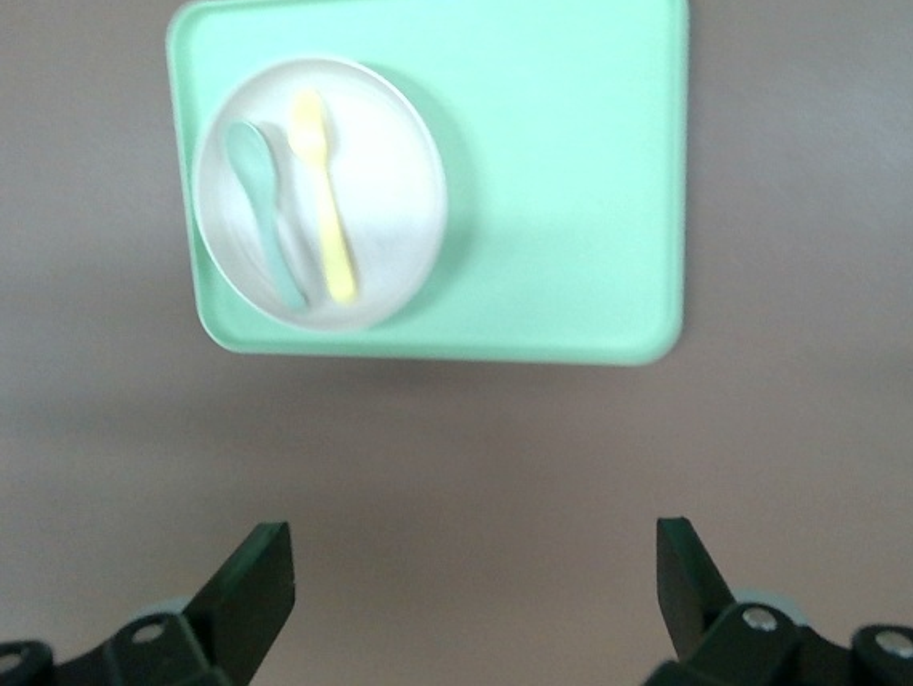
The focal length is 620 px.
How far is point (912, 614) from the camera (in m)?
0.430
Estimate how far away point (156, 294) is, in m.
0.509
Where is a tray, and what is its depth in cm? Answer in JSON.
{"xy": [542, 76], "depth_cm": 41.5}
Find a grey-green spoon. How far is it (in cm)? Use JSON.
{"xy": [247, 149], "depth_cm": 43.9}
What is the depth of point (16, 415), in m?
0.563
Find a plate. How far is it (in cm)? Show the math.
Location: (386, 172)
Opposite edges: (319, 58), (319, 329)
Size in the image = 329 − 58 = 271 px
Real size ≈ 19.3 cm
Distance = focal length × real size ÷ size in the image = 620 × 19.3 ÷ 271 = 44.2 cm
